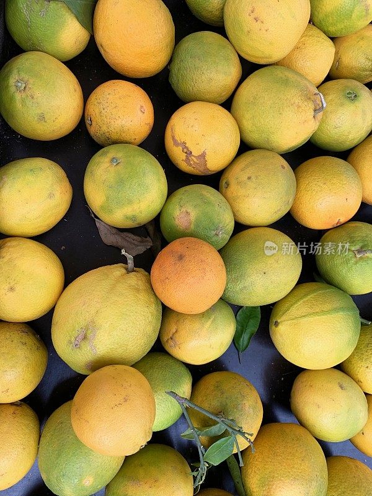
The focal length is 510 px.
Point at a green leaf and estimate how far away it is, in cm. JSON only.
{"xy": [246, 326], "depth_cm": 58.1}
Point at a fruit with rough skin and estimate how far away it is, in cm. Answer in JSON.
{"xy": [106, 318], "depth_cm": 45.1}
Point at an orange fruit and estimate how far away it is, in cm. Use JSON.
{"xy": [114, 411], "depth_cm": 41.8}
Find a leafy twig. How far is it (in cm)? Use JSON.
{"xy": [218, 446], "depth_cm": 46.4}
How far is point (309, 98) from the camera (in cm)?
52.8
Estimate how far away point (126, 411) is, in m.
0.420
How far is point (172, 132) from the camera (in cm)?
53.1
